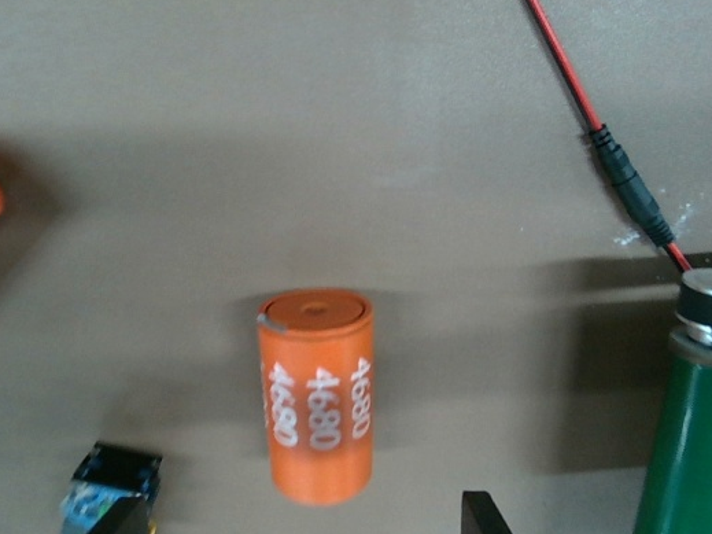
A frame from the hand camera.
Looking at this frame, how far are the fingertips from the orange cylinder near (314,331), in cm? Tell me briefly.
I'd put it at 5.9 cm.
